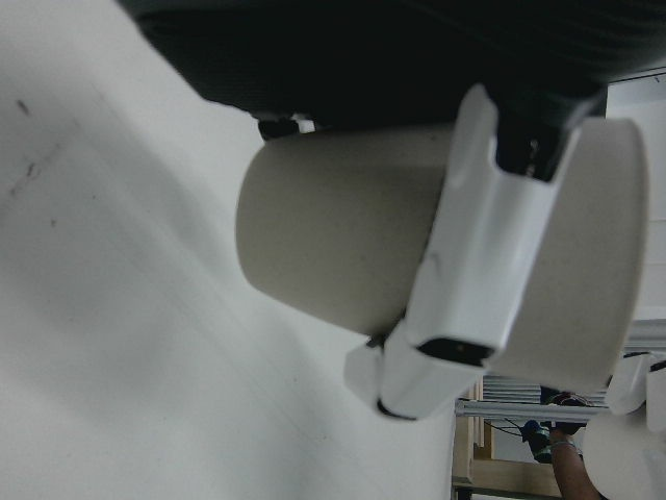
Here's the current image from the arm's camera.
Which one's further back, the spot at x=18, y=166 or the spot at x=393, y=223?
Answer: The spot at x=18, y=166.
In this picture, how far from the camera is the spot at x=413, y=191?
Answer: 104 mm or so.
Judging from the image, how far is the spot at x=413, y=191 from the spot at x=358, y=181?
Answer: Close to 13 mm.
